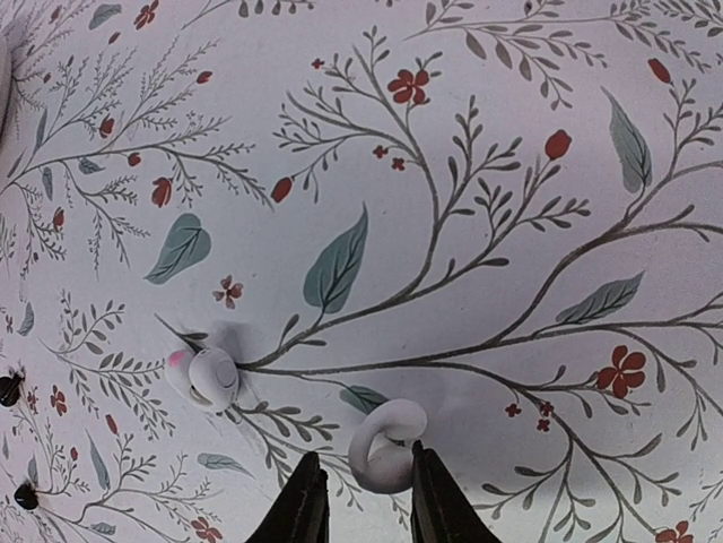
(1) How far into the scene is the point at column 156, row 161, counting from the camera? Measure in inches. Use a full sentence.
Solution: The camera is separated from the point at column 156, row 161 by 5.2 in.
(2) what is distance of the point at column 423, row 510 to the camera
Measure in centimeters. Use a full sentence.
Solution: The point at column 423, row 510 lies at roughly 7.1 cm from the camera.
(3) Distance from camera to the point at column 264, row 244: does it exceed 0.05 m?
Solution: Yes
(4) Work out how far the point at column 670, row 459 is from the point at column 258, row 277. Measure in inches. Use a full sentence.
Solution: The point at column 670, row 459 and the point at column 258, row 277 sit about 5.8 in from each other.
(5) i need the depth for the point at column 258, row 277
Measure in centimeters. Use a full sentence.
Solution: The camera sees the point at column 258, row 277 at a depth of 11.9 cm.
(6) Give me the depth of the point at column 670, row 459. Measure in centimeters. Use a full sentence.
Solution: The point at column 670, row 459 lies at roughly 8.5 cm from the camera.
